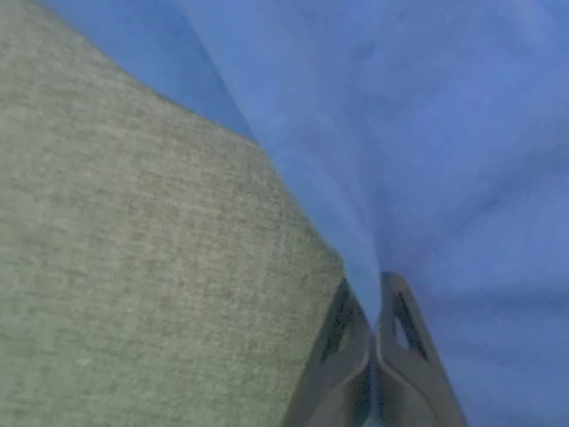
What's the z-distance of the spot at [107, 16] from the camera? 11.4 cm
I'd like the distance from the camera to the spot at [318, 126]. 10.2 cm
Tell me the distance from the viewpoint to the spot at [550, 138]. 11.8 cm
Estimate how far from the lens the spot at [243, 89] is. 10.2 cm
